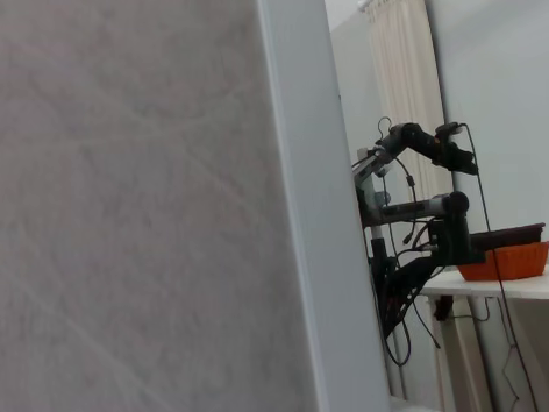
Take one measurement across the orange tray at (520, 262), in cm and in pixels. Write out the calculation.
Real size ≈ 29.5 cm
Opposite edges: (460, 270), (547, 258)
Apparent size = √((547 - 460)² + (270 - 258)²) = 88 px
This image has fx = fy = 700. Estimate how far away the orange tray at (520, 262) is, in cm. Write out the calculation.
Distance from the camera = focal length · real size / apparent size = 700 · 29.5 / 88 = 234.7 cm
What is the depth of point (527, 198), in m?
2.58
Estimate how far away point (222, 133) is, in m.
0.57
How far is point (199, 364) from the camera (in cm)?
53.6
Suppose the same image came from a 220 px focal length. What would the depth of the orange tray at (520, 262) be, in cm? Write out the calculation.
Distance from the camera = focal length · real size / apparent size = 220 · 29.5 / 88 = 73.8 cm
